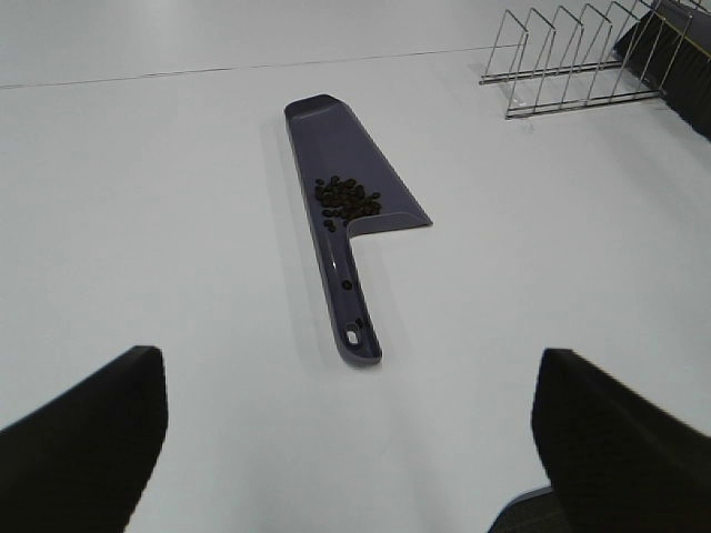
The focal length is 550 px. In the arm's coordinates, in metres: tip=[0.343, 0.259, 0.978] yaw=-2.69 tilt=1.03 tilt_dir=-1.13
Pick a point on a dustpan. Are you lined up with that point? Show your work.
Dustpan: at (358, 188)
Where the gripper would land if lowered straight down: below the picture
Offset right in the picture ≈ 0.018 m
Offset up in the picture ≈ 0.324 m
Picture right, in the arm's axes = (cos(yaw), sin(yaw)) = (cos(-2.69), sin(-2.69)) = (-0.900, -0.436)
Picture up, in the arm's axes = (-sin(yaw), cos(yaw)) = (0.436, -0.900)
Move = offset right × picture right + offset up × picture up = 0.018 × (-0.900, -0.436) + 0.324 × (0.436, -0.900) = (0.125, -0.299) m
New position = tip + move = (0.343, 0.259) + (0.125, -0.299) = (0.468, -0.040) m
Length of the move = √(0.125² + (-0.299)²) = 0.324 m
Lined up (within 0.02 m)? 0.324 ≥ 0.02, so no
